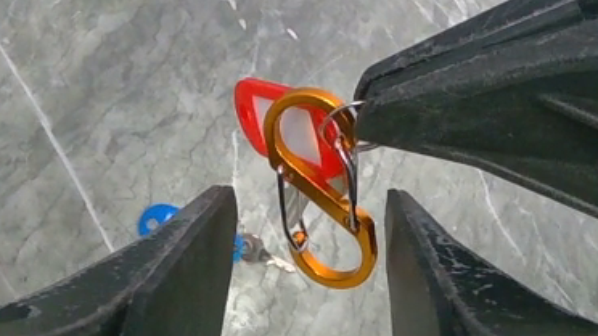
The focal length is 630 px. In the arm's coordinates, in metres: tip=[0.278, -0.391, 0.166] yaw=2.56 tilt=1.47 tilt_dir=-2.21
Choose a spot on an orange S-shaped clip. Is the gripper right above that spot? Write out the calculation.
Orange S-shaped clip: at (341, 206)
Spot straight below the gripper: (339, 208)
Error right in the image ≈ -0.002 m
Error up in the image ≈ -0.002 m
Image right, in the arm's axes = (cos(yaw), sin(yaw)) = (cos(2.56), sin(2.56)) = (-0.836, 0.549)
Image up, in the arm's axes = (-sin(yaw), cos(yaw)) = (-0.549, -0.836)
Move = error right * image right + error up * image up = -0.002 * (-0.836, 0.549) + (-0.002) * (-0.549, -0.836) = (0.003, 0.001) m
Target = tip + move = (0.278, -0.391) + (0.003, 0.001) = (0.281, -0.390) m
Length of the move = sqrt(0.003^2 + 0.001^2) = 0.003 m
Lined up (within 0.02 m)? 0.003 < 0.02, so yes
